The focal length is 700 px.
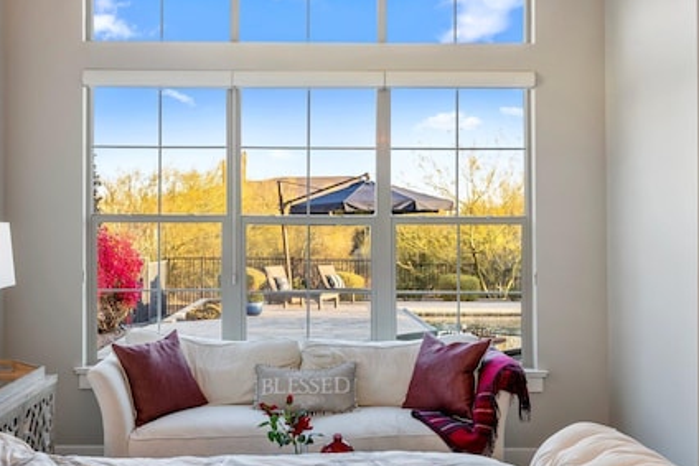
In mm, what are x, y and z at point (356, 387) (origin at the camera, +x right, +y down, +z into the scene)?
(38, 843, 3804)

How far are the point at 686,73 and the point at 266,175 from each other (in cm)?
231

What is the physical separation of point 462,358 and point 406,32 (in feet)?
6.69

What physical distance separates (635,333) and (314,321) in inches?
72.0

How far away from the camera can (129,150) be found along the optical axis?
14.0 feet

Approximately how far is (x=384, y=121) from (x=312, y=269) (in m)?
1.02

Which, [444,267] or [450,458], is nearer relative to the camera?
[450,458]

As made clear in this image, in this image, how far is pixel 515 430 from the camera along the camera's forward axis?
428cm

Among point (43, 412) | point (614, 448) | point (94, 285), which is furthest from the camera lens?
point (94, 285)

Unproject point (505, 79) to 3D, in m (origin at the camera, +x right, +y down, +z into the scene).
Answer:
(0.93, -0.92, 4.34)

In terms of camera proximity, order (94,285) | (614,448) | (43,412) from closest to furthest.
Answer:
(614,448) → (43,412) → (94,285)

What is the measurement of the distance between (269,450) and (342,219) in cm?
157

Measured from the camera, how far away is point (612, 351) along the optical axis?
14.1 ft

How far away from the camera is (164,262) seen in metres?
4.24

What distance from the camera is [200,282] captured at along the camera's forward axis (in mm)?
4263

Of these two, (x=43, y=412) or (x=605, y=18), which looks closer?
(x=43, y=412)

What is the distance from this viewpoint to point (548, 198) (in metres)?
4.37

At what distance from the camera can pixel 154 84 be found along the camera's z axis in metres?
4.19

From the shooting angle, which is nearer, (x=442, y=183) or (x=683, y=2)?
(x=683, y=2)

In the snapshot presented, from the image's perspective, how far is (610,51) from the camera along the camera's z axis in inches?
171

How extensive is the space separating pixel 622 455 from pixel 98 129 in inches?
141

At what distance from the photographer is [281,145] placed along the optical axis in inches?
170

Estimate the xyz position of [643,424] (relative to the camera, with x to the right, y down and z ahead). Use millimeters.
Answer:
(1579, 1032, 3869)
